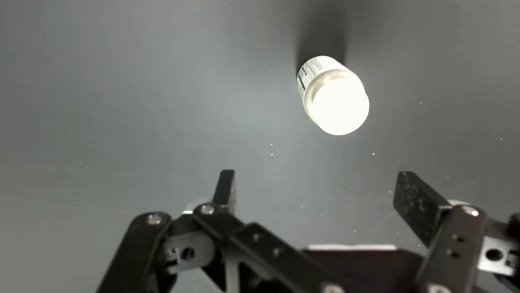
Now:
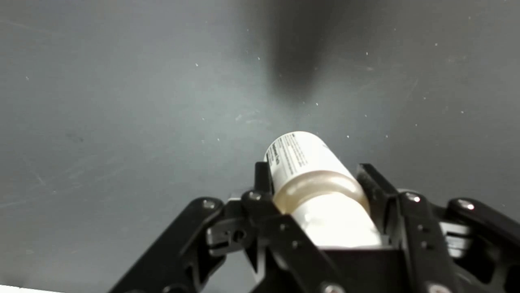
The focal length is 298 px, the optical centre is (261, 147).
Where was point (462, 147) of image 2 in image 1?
hidden
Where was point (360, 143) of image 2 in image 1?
hidden
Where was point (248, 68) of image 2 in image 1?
[296, 214]
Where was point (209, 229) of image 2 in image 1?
on the gripper
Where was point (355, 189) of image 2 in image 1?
moved
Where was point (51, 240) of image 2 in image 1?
out of view
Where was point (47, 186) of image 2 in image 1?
out of view
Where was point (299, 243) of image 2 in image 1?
on the gripper
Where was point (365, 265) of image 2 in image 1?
on the gripper
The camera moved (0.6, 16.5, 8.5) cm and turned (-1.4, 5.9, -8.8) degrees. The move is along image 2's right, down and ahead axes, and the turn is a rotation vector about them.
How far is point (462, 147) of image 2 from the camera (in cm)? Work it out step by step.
In image 1: hidden, so can't triangulate
Depth: about 35.7 cm
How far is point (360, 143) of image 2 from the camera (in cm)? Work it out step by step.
In image 1: hidden, so can't triangulate
Depth: about 35.4 cm
